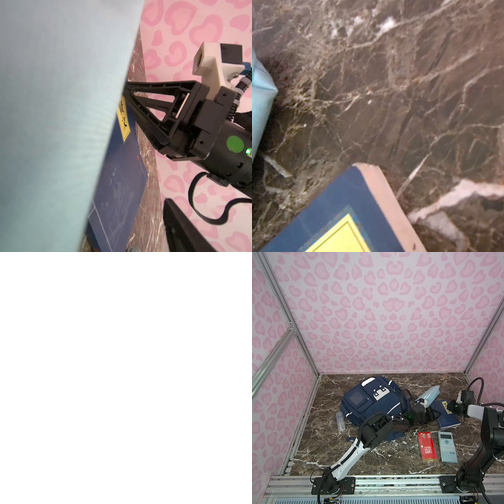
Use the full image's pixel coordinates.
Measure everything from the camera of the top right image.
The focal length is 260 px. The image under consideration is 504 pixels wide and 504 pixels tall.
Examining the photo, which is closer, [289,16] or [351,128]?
[351,128]

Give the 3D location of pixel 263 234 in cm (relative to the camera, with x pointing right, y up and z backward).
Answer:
(-6.0, -5.5, -15.0)

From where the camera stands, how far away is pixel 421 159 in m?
0.114

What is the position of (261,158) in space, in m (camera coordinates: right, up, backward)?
(-0.065, -0.018, -0.162)

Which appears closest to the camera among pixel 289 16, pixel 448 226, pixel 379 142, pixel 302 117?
pixel 448 226

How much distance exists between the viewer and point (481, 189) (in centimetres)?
9.8

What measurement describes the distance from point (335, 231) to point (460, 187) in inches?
2.22

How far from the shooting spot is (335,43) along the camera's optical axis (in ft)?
0.497

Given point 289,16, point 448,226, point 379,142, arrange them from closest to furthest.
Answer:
point 448,226 < point 379,142 < point 289,16

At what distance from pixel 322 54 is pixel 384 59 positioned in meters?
0.039

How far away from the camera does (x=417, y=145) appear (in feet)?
0.381

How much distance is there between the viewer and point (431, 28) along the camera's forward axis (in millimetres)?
124

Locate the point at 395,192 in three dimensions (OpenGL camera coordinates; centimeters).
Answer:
(0.8, -2.8, -11.7)

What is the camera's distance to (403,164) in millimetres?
118

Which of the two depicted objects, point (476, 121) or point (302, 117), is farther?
point (302, 117)

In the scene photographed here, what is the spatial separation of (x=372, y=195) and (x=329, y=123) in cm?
4.9

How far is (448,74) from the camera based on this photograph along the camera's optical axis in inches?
4.54

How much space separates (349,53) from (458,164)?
8.1 cm

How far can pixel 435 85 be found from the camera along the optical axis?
0.385 ft

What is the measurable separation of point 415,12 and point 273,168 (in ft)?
0.361

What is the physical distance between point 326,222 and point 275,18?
4.94 inches

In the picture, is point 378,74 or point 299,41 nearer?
point 378,74

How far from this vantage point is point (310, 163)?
144mm
